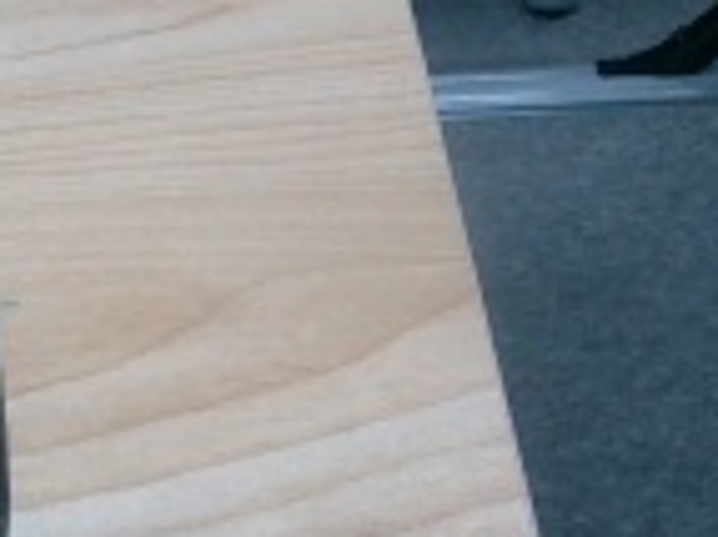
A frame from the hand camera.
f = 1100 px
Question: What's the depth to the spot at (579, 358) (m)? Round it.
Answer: Close to 1.01 metres.

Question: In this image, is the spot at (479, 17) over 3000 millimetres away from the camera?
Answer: No.

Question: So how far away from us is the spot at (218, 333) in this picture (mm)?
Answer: Roughly 180 millimetres from the viewpoint.

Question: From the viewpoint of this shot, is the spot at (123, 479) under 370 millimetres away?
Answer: Yes.

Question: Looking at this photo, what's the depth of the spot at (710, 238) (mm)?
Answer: 1138 millimetres or so.

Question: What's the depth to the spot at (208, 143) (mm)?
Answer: Close to 220 millimetres.

